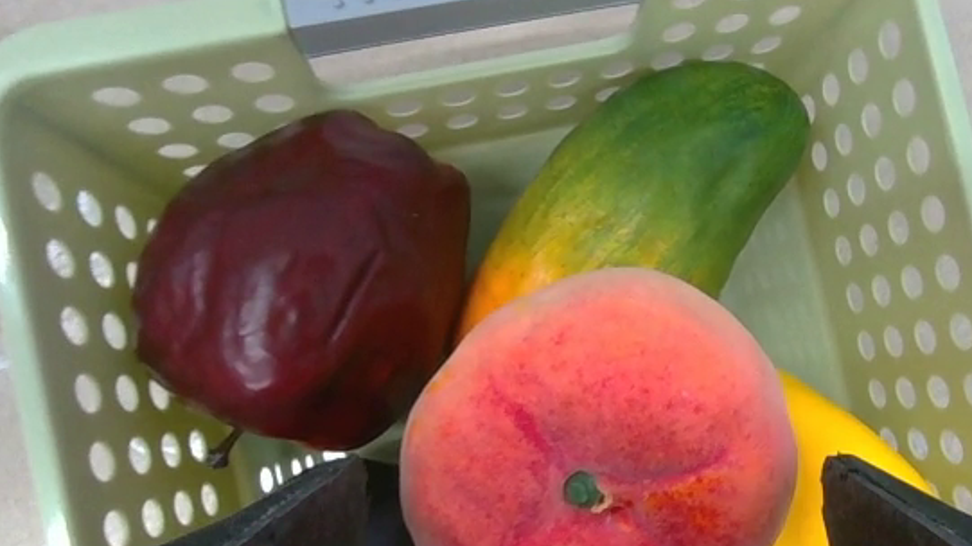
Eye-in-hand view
How much lateral travel brings the tool tip in line with the pale green basket near <115, 97> (cm)?
=> 10.4 cm to the left
